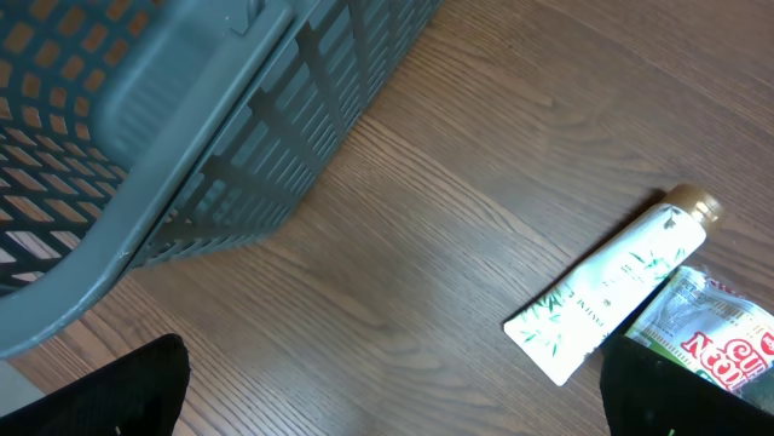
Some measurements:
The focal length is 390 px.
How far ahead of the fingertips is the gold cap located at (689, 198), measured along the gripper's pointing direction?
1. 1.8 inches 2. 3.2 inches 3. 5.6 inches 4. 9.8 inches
4.
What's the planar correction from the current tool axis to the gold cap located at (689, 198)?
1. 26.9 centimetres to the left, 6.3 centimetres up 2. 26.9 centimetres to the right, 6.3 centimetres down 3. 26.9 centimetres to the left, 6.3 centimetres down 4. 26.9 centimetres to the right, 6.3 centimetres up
2.
